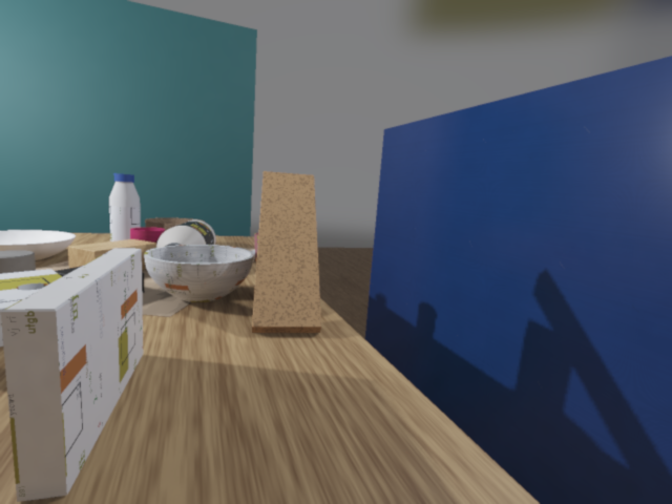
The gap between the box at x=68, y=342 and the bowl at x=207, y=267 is 0.092m.
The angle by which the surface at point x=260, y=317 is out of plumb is 47°.
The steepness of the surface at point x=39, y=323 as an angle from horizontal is 90°.
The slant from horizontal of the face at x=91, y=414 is 90°.
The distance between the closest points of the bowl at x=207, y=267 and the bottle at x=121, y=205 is 0.228m.
